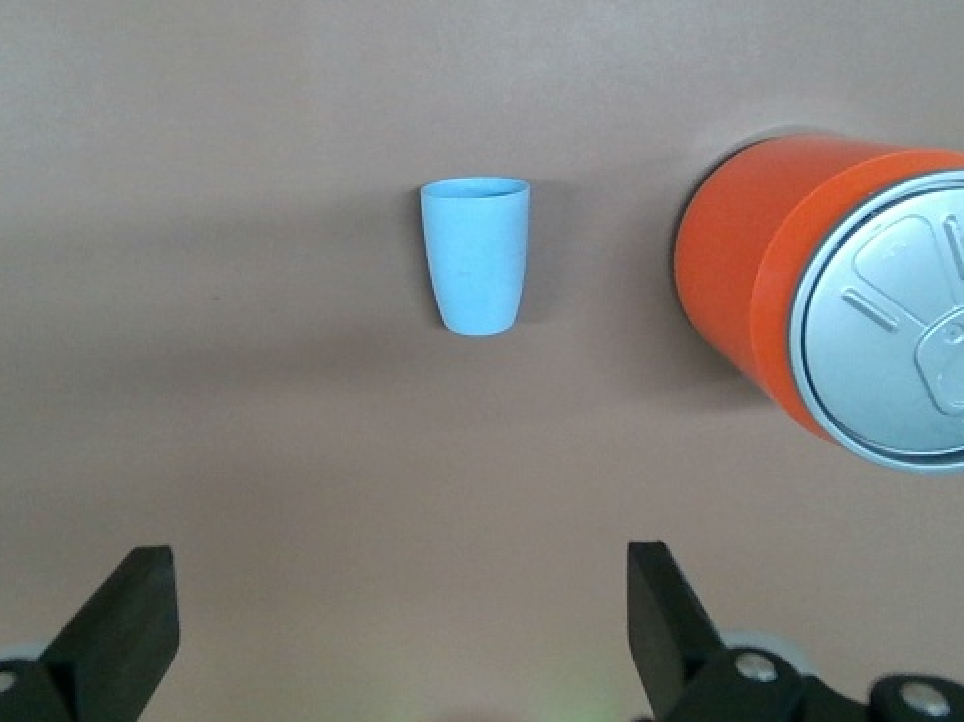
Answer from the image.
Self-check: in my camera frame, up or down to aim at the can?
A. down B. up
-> B. up
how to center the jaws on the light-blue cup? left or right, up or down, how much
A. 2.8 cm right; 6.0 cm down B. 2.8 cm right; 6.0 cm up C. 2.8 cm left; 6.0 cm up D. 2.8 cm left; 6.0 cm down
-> B. 2.8 cm right; 6.0 cm up
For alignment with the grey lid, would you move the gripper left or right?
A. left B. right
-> B. right
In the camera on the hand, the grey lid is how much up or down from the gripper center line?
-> 1.9 cm up
